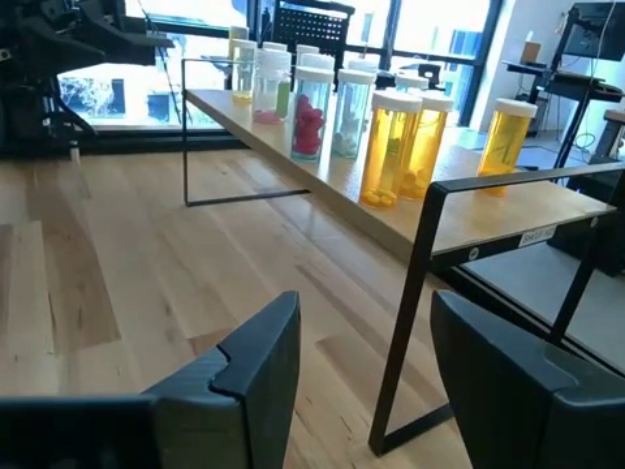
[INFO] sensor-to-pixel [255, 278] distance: 0.43 meters.
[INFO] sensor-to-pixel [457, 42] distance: 3.73 meters.
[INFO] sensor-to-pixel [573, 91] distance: 2.71 meters.
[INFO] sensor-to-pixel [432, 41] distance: 3.81 meters.
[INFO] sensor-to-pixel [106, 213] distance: 0.51 meters.
